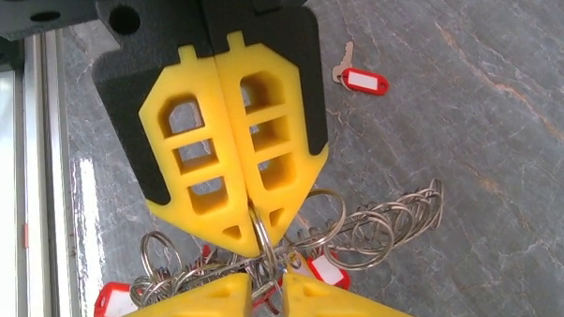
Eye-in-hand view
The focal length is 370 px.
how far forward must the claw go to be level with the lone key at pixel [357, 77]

About 0.285 meters

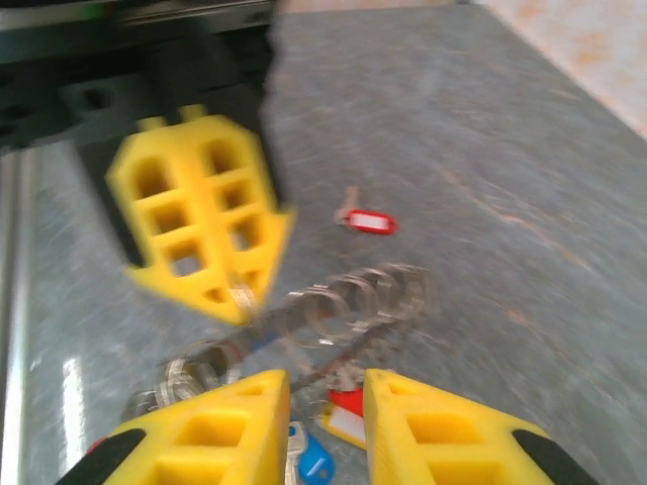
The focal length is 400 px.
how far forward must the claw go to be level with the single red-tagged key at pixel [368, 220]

About 0.272 meters

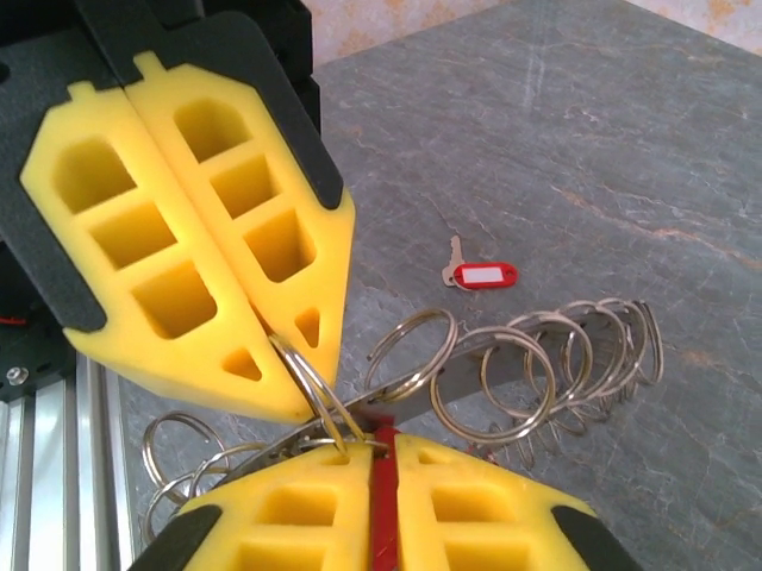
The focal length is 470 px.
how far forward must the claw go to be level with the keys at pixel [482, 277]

About 0.253 meters

